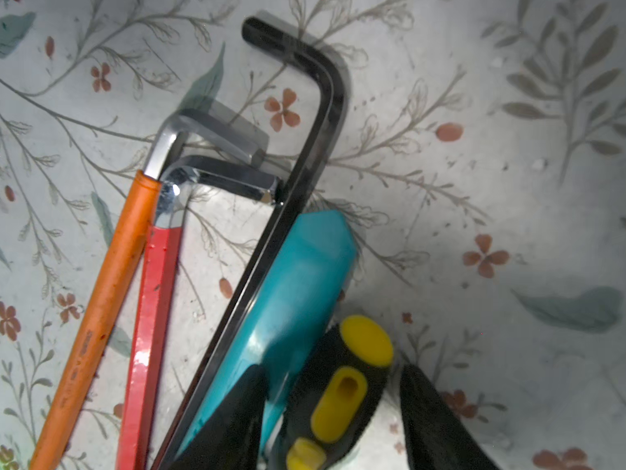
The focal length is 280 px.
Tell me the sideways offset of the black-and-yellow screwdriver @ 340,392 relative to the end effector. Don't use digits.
Right: three millimetres.
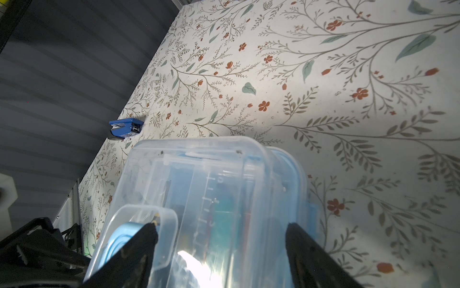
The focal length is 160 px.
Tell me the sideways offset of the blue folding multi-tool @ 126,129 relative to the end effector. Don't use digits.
Left: two hundred fifty-four millimetres.
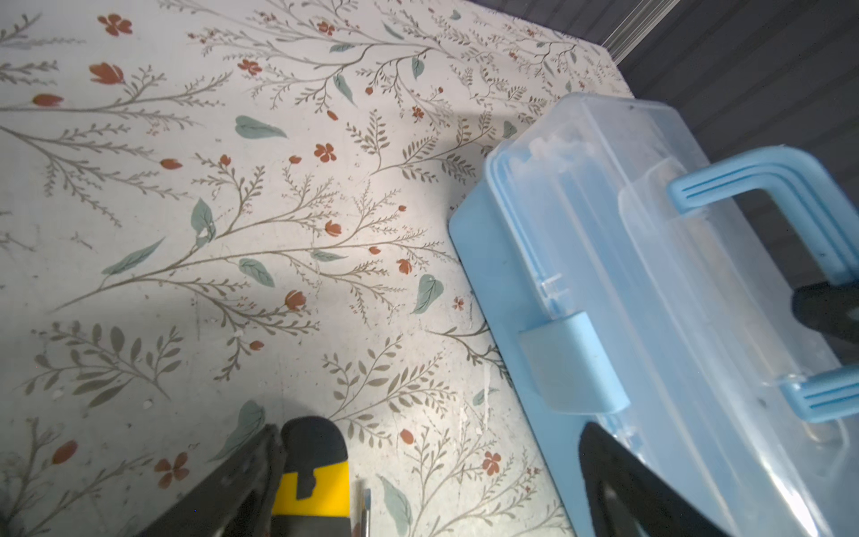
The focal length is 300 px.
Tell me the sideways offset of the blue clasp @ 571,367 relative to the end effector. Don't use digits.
Right: seventy-seven millimetres.
